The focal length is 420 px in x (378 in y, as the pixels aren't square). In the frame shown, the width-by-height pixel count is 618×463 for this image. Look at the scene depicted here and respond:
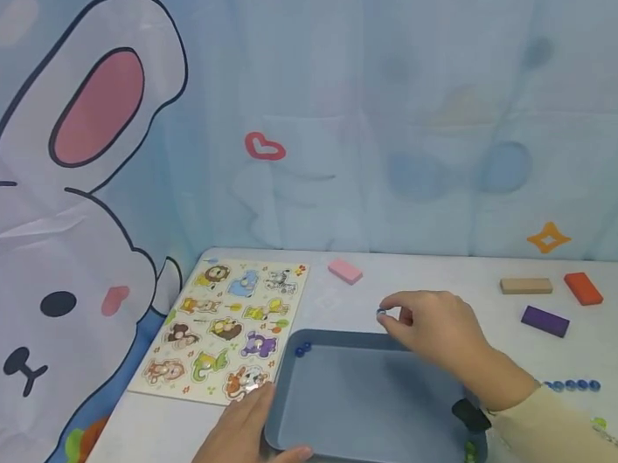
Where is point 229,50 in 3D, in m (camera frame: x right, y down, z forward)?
(-0.105, -0.267, 0.550)

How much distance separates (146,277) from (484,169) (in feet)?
1.833

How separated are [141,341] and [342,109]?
0.519 metres

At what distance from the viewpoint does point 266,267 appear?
0.809 meters

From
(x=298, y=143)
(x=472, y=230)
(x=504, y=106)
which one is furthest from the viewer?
(x=472, y=230)

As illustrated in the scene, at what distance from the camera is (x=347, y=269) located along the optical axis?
2.514 ft

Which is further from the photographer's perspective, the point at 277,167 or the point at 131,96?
the point at 277,167

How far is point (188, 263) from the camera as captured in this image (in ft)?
2.779

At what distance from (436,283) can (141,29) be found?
24.05 inches

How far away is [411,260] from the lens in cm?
78.3

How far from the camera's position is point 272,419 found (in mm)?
595

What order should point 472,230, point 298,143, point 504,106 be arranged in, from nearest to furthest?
point 504,106
point 298,143
point 472,230

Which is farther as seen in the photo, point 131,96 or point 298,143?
point 298,143

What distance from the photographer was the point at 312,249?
0.841 meters

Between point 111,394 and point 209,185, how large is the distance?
1.281 feet

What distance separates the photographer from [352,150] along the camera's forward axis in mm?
647

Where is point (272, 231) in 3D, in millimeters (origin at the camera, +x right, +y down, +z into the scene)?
(-71, -1, 832)

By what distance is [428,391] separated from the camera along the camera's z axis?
0.583 meters

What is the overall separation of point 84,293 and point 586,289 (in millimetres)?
745

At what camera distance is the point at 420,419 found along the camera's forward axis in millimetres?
554

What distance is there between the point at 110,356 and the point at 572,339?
679 mm

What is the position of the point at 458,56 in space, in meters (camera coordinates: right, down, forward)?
(0.185, -0.242, 0.505)

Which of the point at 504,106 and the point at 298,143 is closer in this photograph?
the point at 504,106
